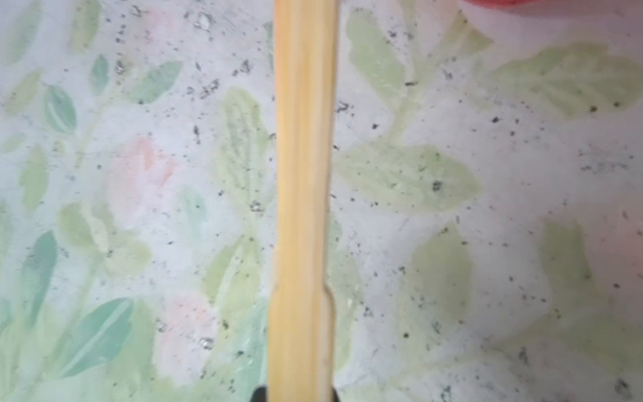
[request] How far is the point at (595, 19) from me, looking through this camera? Use cm.
[reply] 16.1 cm
[request] Give the 3D distance separating the point at (6, 258) and the point at (595, 19). Use cm.
[reply] 30.2 cm
[request] How far apart, point to point, are the point at (168, 160) and the point at (225, 219)? Use cm.
[reply] 4.4 cm
[request] Report the depth value at the point at (380, 124). Use cm.
[reply] 18.0 cm
[request] Find the distance between the point at (380, 124) and the point at (211, 343). Use cm.
[reply] 11.6 cm
